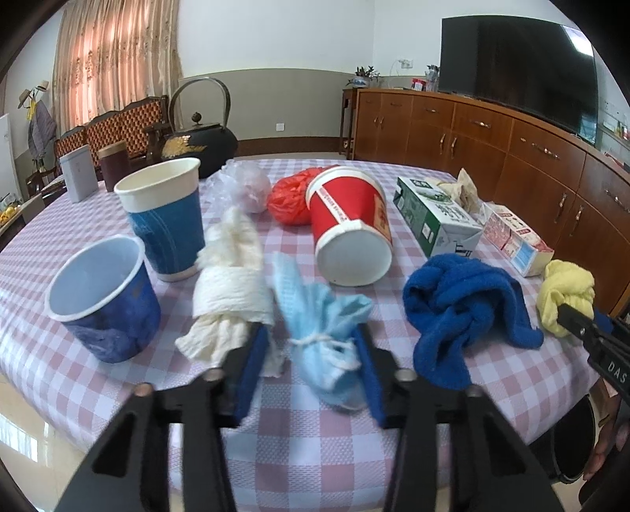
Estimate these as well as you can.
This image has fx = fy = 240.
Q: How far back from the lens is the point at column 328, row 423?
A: About 9.6 cm
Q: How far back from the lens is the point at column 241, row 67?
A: About 167.5 cm
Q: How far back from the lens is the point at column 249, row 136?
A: About 219.9 cm
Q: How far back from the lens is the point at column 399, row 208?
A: About 27.5 cm
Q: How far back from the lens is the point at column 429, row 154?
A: About 117.4 cm
